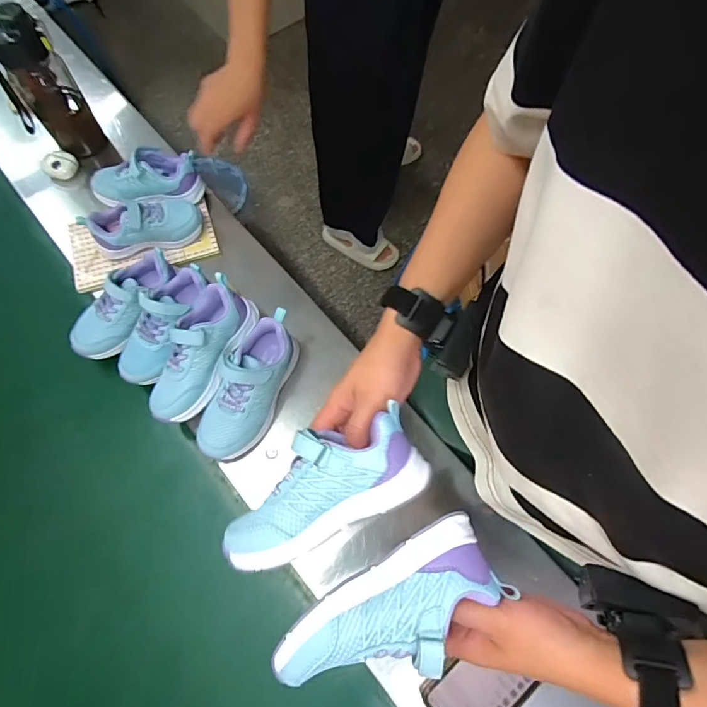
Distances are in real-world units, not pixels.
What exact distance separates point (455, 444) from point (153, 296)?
0.43m

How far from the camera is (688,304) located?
0.19 meters

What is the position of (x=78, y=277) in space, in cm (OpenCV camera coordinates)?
(-41.2, -11.3, 65.1)

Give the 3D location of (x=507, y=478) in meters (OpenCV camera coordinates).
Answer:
(0.122, 0.100, 0.352)

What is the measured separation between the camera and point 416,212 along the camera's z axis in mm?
1589

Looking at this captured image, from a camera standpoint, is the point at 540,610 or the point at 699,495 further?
the point at 540,610

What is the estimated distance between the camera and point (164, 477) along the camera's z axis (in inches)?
22.93

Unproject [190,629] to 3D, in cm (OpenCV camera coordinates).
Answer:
(-19.5, 33.0, 51.5)

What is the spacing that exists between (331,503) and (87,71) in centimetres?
95.0

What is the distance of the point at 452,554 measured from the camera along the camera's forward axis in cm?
30.7

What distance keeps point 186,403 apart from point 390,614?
352 millimetres

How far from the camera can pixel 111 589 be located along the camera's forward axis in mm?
516

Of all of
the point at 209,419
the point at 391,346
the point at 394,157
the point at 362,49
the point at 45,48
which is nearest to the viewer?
the point at 391,346

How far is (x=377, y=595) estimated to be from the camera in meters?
0.30

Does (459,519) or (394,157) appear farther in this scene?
(394,157)

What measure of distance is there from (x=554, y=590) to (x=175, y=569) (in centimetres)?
45.1

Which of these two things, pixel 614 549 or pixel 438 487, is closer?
pixel 614 549

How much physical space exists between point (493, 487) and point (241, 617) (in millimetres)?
356

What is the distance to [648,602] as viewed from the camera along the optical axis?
12.40 inches

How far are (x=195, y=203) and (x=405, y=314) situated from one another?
1.549 ft

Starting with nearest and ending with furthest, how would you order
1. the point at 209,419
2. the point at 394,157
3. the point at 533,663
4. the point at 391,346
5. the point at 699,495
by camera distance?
1. the point at 699,495
2. the point at 533,663
3. the point at 391,346
4. the point at 209,419
5. the point at 394,157

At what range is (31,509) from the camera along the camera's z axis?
1.803 feet

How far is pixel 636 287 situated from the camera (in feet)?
0.67
